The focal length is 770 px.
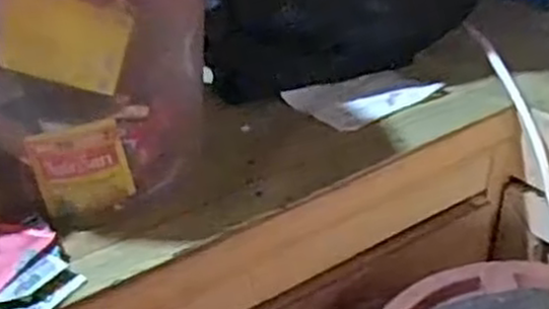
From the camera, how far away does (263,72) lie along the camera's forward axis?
2.646ft

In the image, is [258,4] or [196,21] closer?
[196,21]

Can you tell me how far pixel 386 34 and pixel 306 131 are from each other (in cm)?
14.9

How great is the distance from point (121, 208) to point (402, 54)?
1.209 feet

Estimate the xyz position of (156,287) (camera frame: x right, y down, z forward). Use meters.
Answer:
(-0.092, 0.103, 0.590)

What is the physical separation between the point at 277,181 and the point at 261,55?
0.578 ft

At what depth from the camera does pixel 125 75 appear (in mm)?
580

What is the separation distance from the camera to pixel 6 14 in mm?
523

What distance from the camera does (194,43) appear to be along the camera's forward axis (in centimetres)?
64.9

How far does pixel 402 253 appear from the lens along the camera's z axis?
75.2 centimetres

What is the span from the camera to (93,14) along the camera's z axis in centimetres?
54.2

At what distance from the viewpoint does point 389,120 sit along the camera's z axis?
0.762 m

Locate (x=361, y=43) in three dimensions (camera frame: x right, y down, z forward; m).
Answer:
(0.090, -0.117, 0.824)

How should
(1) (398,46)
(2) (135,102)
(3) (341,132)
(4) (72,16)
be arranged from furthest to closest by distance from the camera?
(1) (398,46) > (3) (341,132) > (2) (135,102) > (4) (72,16)

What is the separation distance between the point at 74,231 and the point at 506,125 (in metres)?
0.433

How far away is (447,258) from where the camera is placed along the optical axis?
78.3 centimetres

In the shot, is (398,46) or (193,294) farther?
(398,46)

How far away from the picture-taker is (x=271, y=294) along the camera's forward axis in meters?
0.671

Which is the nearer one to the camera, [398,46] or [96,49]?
[96,49]

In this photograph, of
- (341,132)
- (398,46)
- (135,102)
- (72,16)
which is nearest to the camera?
(72,16)

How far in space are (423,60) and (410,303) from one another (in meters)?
0.317

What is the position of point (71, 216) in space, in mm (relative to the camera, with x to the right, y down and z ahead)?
(-171, 52, 632)

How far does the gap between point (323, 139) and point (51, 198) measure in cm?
27.0
